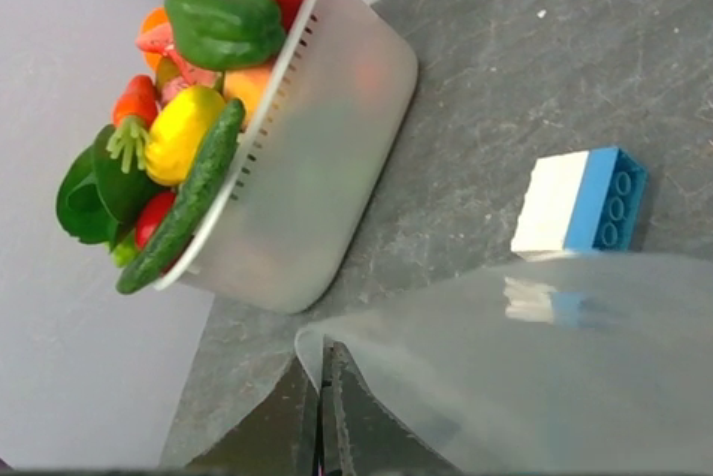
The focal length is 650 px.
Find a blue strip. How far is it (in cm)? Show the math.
Location: (603, 159)
Edge pixels: (577, 249), (606, 148)
Apparent size = √((606 − 577)² + (249 − 148)²) = 105 px
True size ≈ 6.2 cm
Depth = focal length × true size / apparent size = 650 × 6.2 / 105 = 38.4 cm
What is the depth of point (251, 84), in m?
0.527
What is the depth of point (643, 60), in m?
0.411
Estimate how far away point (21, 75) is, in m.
0.790
